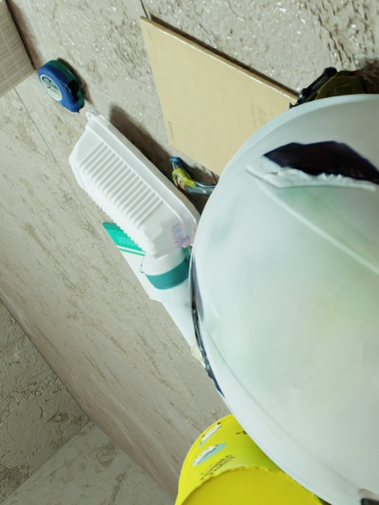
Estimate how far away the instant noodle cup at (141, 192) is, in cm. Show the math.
Edges: (80, 136), (190, 246)
True size ~ 17.5 cm
Size in the image = sqrt((190 - 80)**2 + (246 - 136)**2) = 156 px
Focal length ~ 740 px
Distance from the camera = focal length * true size / size in the image = 740 * 17.5 / 156 = 83.0 cm
